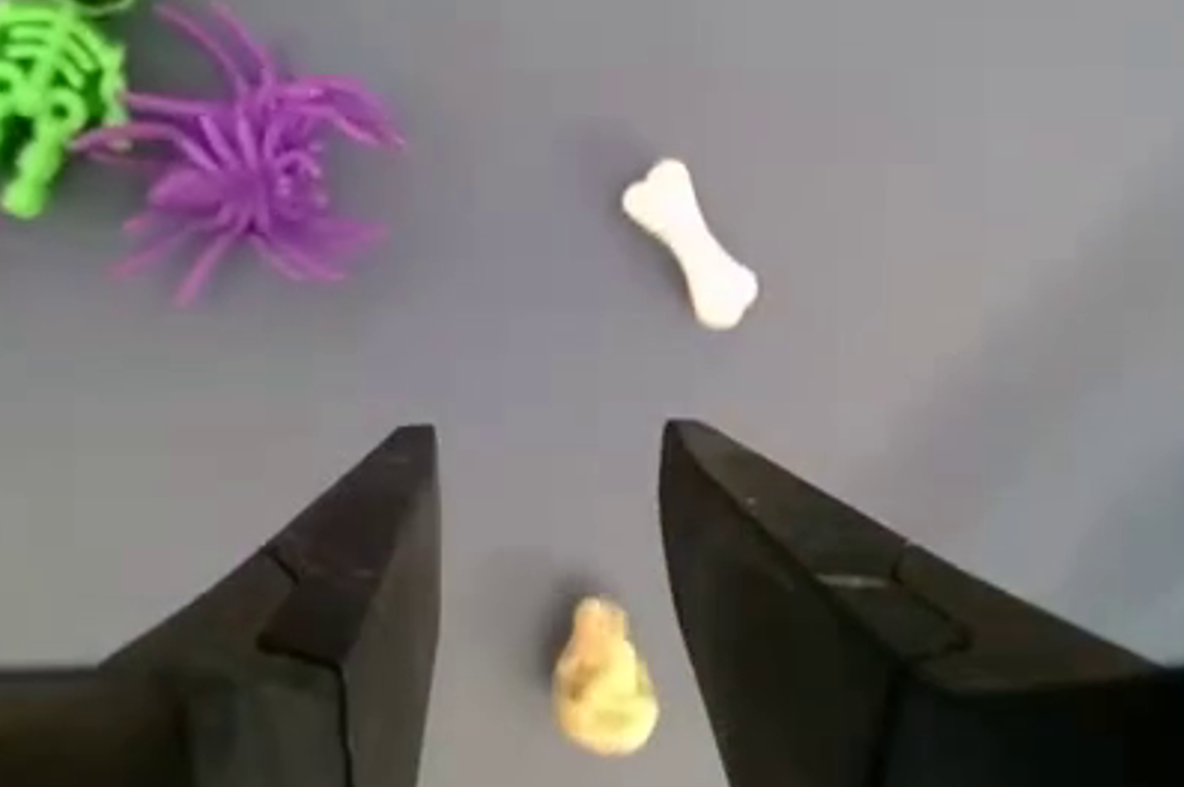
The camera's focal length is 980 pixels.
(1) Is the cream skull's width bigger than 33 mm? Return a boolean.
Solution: False
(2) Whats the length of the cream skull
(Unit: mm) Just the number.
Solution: 24
